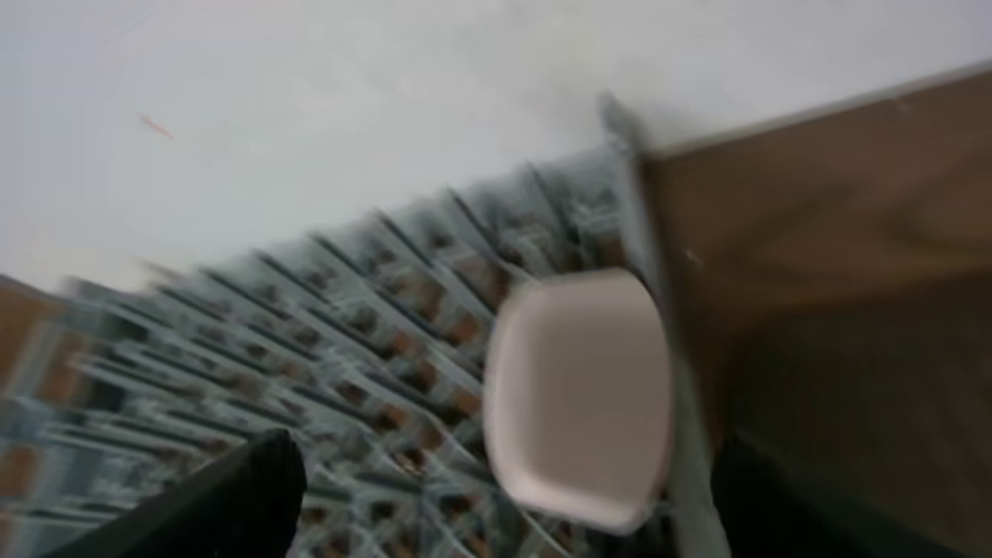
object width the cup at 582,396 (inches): 3.0
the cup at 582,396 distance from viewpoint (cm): 19.6
